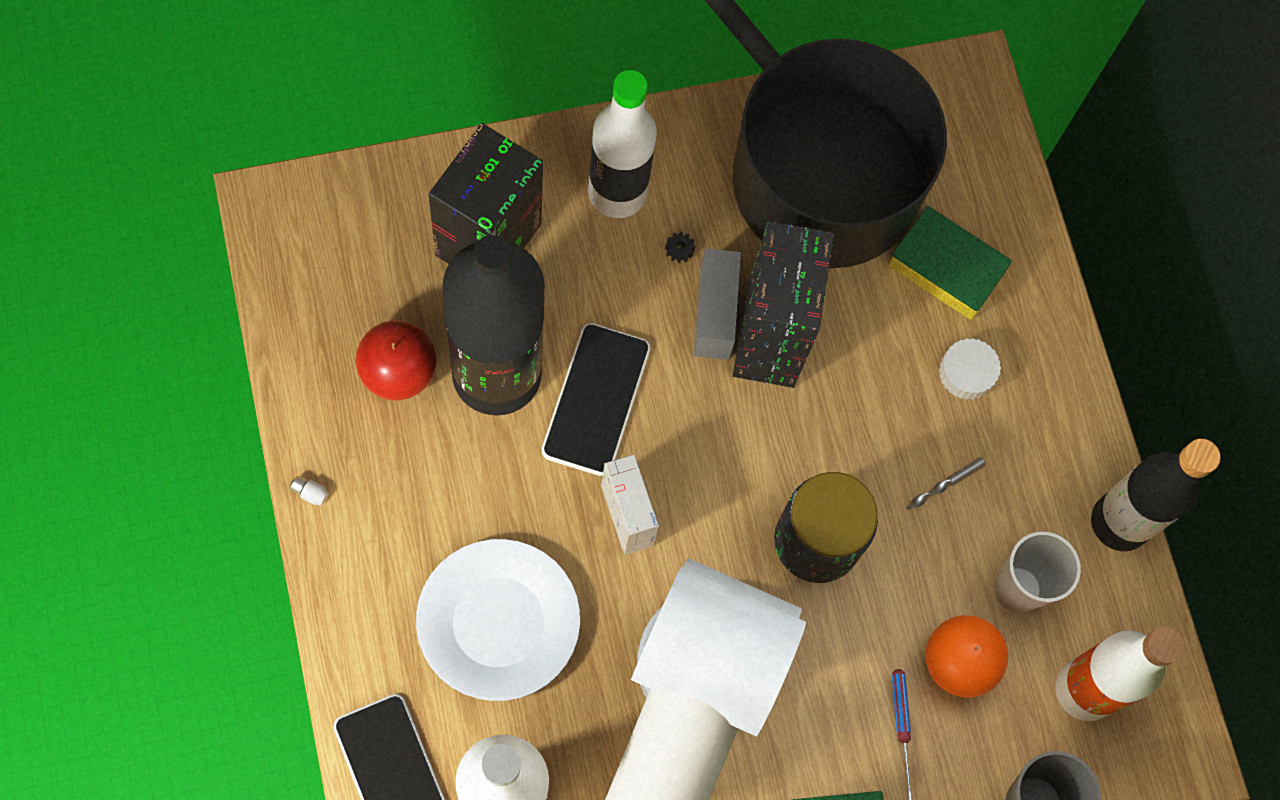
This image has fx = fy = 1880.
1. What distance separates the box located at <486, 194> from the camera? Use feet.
5.7
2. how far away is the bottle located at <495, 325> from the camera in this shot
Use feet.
5.3
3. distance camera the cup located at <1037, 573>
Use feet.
5.9
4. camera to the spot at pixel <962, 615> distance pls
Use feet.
5.7
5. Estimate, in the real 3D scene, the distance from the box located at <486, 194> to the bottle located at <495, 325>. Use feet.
0.6
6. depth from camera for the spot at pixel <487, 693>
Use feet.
5.7
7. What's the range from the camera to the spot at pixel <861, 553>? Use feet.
5.6
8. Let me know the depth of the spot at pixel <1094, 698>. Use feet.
5.5
